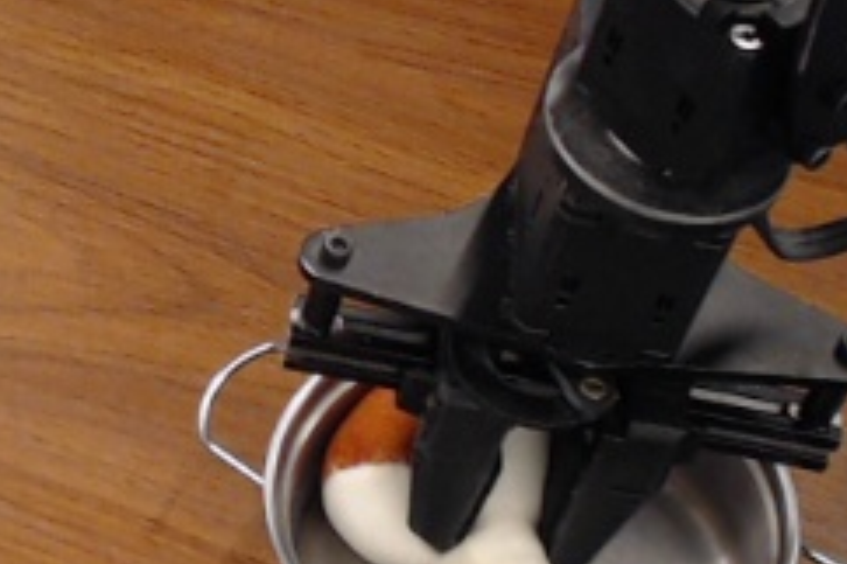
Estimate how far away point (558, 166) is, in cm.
32.8
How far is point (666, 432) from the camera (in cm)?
37.1
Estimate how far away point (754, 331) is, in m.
0.37
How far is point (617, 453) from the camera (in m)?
0.37
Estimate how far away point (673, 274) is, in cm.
34.2
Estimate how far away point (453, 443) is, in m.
0.38
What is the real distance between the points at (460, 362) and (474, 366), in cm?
0.3
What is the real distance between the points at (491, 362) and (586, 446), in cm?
3.5
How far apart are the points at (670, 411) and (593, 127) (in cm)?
6.7
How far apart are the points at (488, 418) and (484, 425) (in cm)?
0.2
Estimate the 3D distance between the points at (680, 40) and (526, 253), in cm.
6.2
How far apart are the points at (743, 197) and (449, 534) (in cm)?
10.5
